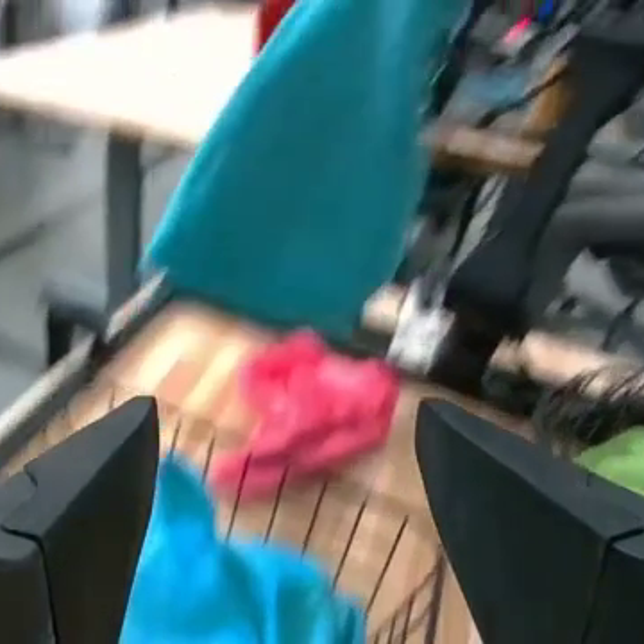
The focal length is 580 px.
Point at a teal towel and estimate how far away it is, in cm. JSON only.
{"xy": [220, 593], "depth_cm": 35.6}
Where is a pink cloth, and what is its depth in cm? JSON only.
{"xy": [319, 394], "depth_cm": 59.0}
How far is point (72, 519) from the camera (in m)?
0.064
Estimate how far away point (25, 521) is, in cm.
6.1
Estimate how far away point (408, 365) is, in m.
0.689
